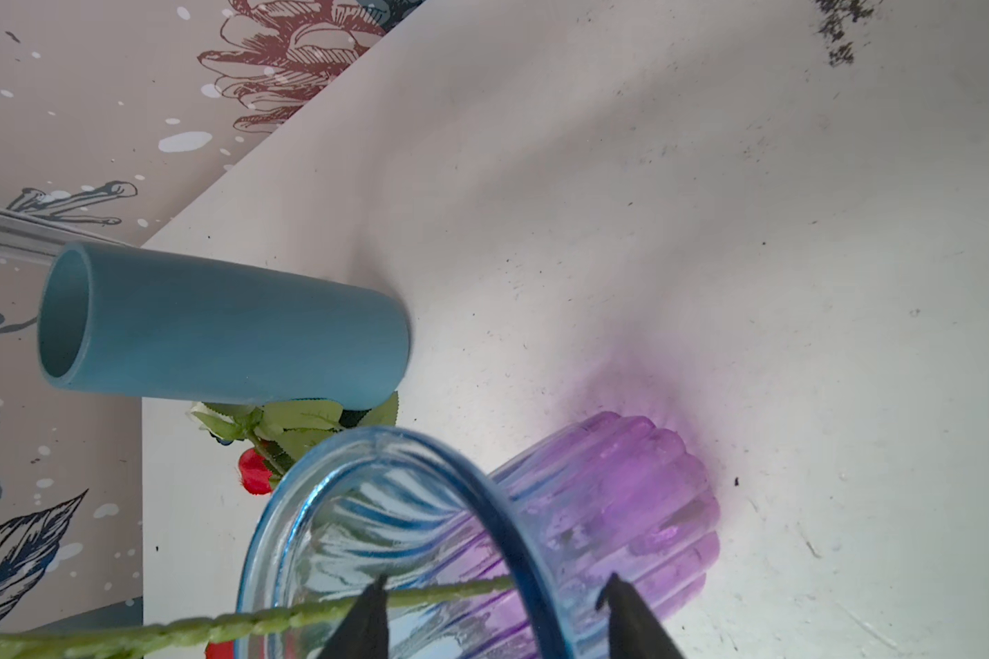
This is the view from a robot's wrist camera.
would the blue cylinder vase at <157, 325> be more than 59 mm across yes
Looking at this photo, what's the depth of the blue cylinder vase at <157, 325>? Looks like 0.241 m.
